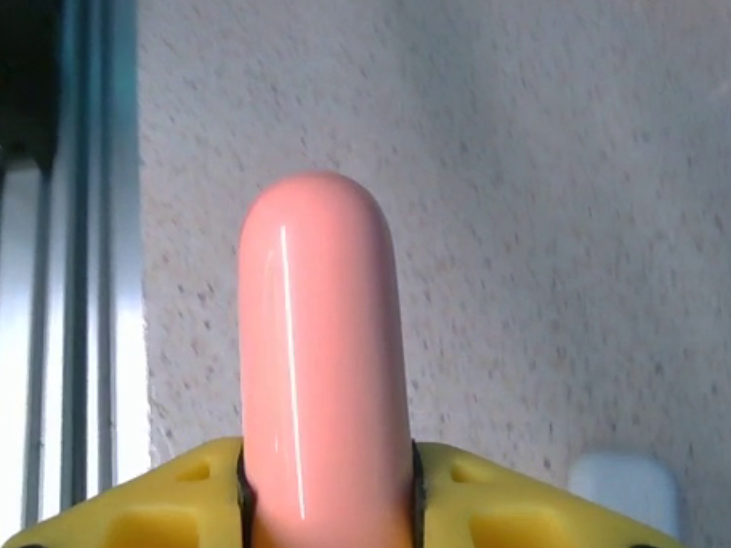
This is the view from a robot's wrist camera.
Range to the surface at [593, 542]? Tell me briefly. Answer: The depth of the surface at [593, 542] is 65 millimeters.
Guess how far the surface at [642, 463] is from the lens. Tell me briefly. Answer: The surface at [642, 463] has a depth from the camera of 285 millimeters.
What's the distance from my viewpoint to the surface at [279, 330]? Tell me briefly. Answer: Seen from the camera, the surface at [279, 330] lies at a depth of 76 millimeters.
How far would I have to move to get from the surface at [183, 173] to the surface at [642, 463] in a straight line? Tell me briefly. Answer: A string stretched from the surface at [183, 173] to the surface at [642, 463] would measure 280 millimeters.
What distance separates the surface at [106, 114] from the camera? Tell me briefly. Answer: The z-distance from the camera to the surface at [106, 114] is 386 millimeters.
